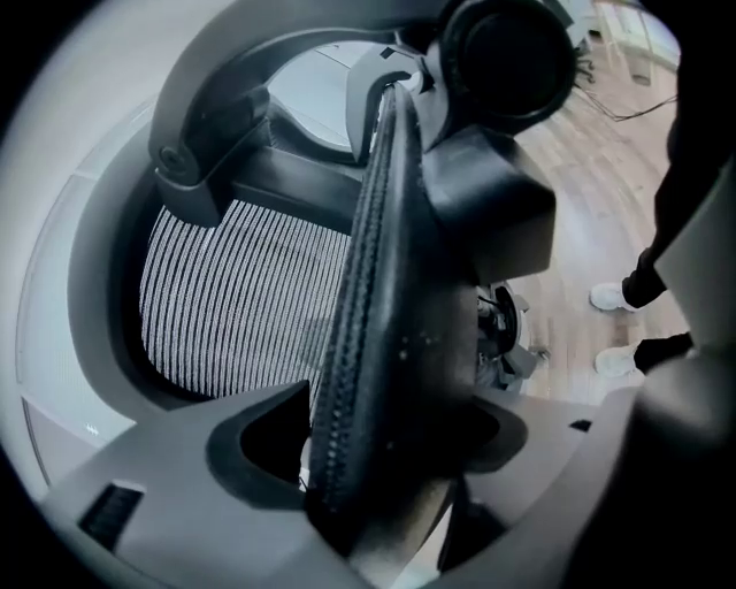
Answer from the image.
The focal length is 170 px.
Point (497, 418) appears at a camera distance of 6.5 cm.
